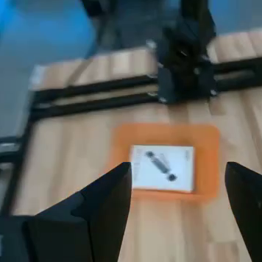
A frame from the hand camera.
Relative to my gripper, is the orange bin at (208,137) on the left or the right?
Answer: right
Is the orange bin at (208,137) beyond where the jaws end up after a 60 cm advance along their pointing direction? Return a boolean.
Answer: false
